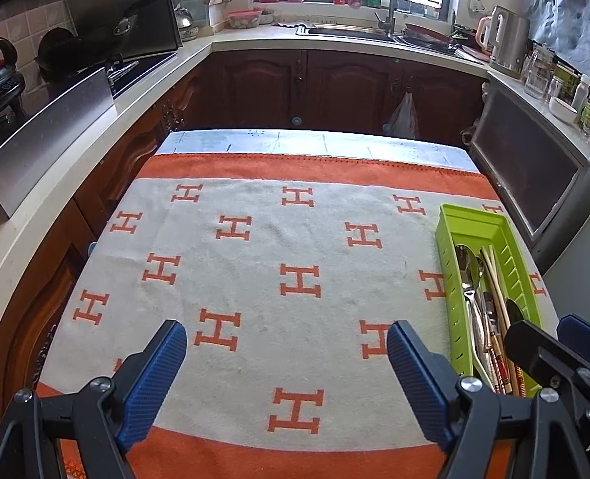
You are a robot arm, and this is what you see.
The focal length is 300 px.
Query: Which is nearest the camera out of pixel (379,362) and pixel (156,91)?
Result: That would be pixel (379,362).
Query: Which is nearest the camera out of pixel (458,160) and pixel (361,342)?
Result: The nearer one is pixel (361,342).
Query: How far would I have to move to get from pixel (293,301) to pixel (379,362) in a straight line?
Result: About 4.6 in apart.
